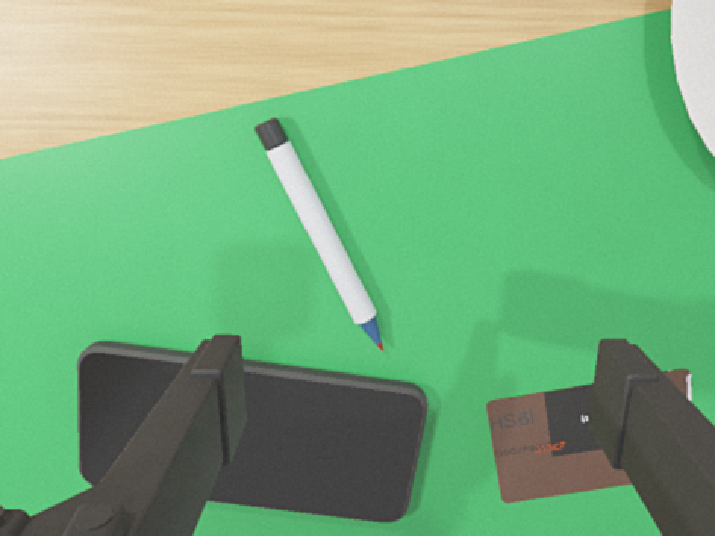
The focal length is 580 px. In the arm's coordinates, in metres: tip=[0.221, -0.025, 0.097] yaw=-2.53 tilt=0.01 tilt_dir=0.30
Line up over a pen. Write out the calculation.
Pen: at (318, 226)
Spot straight below the gripper: (408, 259)
Offset right in the image ~ -0.033 m
Offset up in the image ~ 0.016 m
Image right, in the arm's axes = (cos(yaw), sin(yaw)) = (cos(-2.53), sin(-2.53)) = (-0.819, -0.574)
Image up, in the arm's axes = (-sin(yaw), cos(yaw)) = (0.574, -0.819)
Move = offset right * image right + offset up * image up = -0.033 * (-0.819, -0.574) + 0.016 * (0.574, -0.819) = (0.036, 0.006) m
Goal = tip + move = (0.221, -0.025) + (0.036, 0.006) = (0.257, -0.019) m
Distance to move = sqrt(0.036**2 + 0.006**2) = 0.036 m
Lined up to begin with (within 0.02 m)? 0.036 >= 0.02, so no
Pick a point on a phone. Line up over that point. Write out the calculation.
Phone: at (287, 436)
Spot straight below the gripper: (408, 259)
Offset right in the image ~ -0.049 m
Offset up in the image ~ -0.077 m
Image right, in the arm's axes = (cos(yaw), sin(yaw)) = (cos(-2.53), sin(-2.53)) = (-0.819, -0.574)
Image up, in the arm's axes = (-sin(yaw), cos(yaw)) = (0.574, -0.819)
Move = offset right * image right + offset up * image up = -0.049 * (-0.819, -0.574) + (-0.077) * (0.574, -0.819) = (-0.004, 0.091) m
Goal = tip + move = (0.221, -0.025) + (-0.004, 0.091) = (0.217, 0.066) m
Distance to move = sqrt((-0.004)**2 + 0.091**2) = 0.091 m
Lined up to begin with (within 0.02 m)? 0.091 >= 0.02, so no
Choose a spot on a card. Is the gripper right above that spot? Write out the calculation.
Card: at (553, 442)
Spot straight below the gripper: (408, 259)
Offset right in the image ~ 0.065 m
Offset up in the image ~ -0.083 m
Image right, in the arm's axes = (cos(yaw), sin(yaw)) = (cos(-2.53), sin(-2.53)) = (-0.819, -0.574)
Image up, in the arm's axes = (-sin(yaw), cos(yaw)) = (0.574, -0.819)
Move = offset right * image right + offset up * image up = 0.065 * (-0.819, -0.574) + (-0.083) * (0.574, -0.819) = (-0.101, 0.031) m
Goal = tip + move = (0.221, -0.025) + (-0.101, 0.031) = (0.120, 0.006) m
Distance to move = sqrt((-0.101)**2 + 0.031**2) = 0.106 m
Lined up (within 0.02 m)? 0.106 >= 0.02, so no
